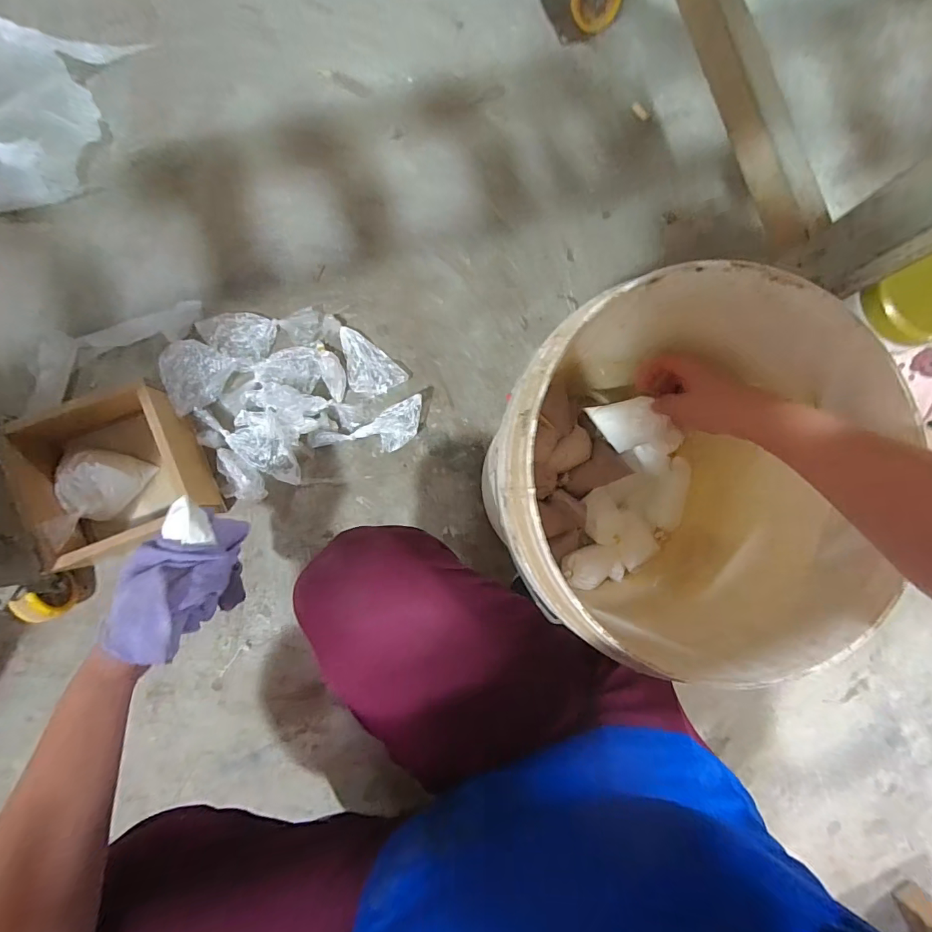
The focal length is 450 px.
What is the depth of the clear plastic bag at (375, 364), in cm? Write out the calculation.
Edge pixels: (340, 326), (404, 382)
Actual size: about 12.4 cm
Size in the image = sqrt((404 - 340)^2 + (382 - 326)^2) = 85 px
Distance from the camera = focal length * actual size / size in the image = 450 * 12.4 / 85 = 65.6 cm
